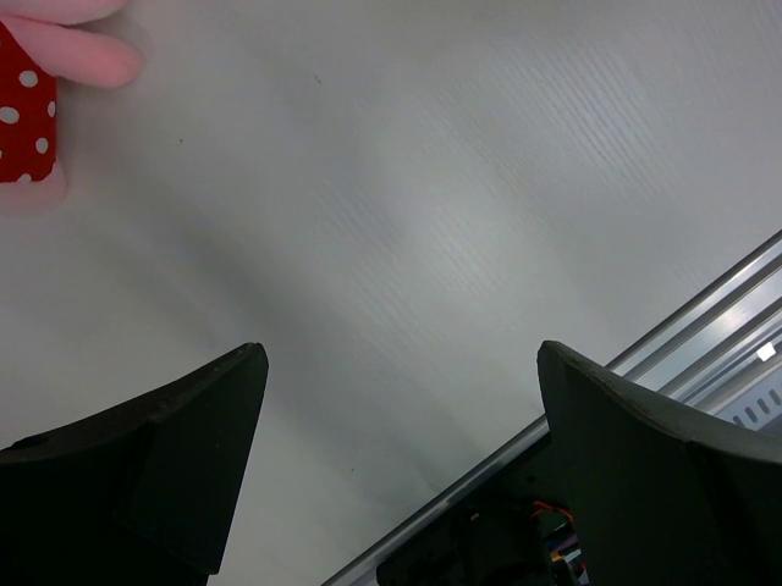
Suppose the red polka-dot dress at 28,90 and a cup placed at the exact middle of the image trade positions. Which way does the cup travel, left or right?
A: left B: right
A
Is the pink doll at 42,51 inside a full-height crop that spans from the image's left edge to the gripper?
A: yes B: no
A
